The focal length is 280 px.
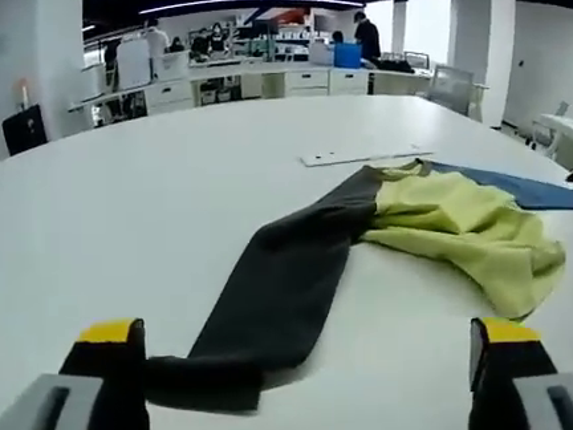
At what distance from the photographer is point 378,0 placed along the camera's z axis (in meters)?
5.186

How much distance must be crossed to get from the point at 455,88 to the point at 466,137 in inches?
90.48

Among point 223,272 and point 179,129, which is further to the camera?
point 179,129

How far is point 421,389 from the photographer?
0.557ft

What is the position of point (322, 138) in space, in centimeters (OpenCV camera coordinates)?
(8.0, -17.0, 60.4)

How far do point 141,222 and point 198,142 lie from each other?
31.0 cm

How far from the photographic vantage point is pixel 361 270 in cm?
28.3

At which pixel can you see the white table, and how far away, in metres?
(133,224), 0.361 metres

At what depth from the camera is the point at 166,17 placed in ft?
16.099

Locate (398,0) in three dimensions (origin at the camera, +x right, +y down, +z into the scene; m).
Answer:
(2.534, -4.998, 4.713)

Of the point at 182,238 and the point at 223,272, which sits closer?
the point at 223,272

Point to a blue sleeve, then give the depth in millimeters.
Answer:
[517, 191], 393 millimeters

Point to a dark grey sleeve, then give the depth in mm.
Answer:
(279,278), 274 mm

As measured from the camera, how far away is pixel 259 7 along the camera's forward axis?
5309 mm

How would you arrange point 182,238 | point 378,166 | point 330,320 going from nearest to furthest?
1. point 330,320
2. point 182,238
3. point 378,166

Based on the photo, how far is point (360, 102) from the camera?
0.931 meters

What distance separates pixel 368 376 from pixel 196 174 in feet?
1.376

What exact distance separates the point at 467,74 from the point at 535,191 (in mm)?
2628

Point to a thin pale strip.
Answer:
(365,155)

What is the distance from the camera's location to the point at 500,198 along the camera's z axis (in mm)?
303

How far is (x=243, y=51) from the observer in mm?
5022
